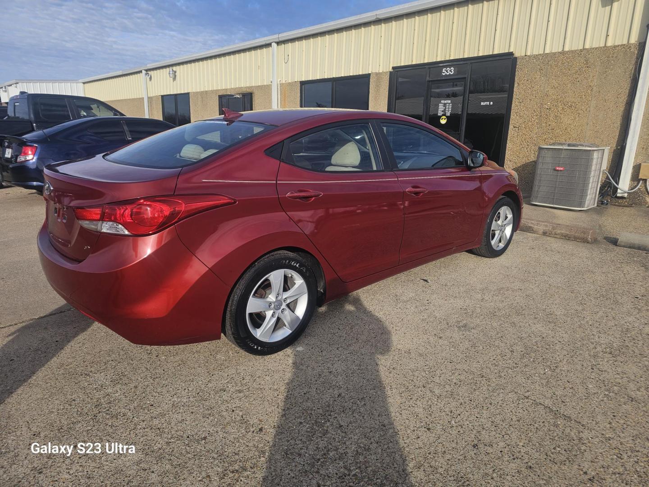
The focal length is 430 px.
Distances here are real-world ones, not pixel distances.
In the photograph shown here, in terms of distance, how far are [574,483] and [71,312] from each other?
3.40 meters

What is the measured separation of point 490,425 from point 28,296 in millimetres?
3631

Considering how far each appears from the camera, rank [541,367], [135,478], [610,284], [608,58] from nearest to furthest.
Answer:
[135,478] < [541,367] < [610,284] < [608,58]

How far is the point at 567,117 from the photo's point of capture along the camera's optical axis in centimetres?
777

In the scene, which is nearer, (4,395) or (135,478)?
(135,478)

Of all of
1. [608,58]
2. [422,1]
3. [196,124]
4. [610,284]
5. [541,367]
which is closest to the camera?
[541,367]

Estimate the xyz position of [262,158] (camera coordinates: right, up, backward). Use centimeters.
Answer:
(-37, 51, -261)

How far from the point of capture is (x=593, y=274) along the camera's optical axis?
4266 millimetres

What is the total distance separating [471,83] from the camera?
8828 mm

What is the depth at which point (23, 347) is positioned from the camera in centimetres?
279

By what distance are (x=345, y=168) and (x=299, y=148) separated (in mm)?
397

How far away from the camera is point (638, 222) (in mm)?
6422

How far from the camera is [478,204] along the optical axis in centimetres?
414

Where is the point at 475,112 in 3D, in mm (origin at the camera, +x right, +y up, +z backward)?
(3141, 2718, -8930)

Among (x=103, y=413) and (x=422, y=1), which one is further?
(x=422, y=1)

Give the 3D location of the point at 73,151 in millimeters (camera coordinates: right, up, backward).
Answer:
(-4025, 1479, -6879)

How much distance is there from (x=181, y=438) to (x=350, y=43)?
10.7m

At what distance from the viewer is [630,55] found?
22.9 feet

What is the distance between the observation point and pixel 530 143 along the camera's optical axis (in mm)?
8312

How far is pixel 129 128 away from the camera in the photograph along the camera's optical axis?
7.61 metres

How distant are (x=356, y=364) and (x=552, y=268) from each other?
2828 mm

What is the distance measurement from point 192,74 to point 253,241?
15.9m

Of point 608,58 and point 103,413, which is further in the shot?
point 608,58
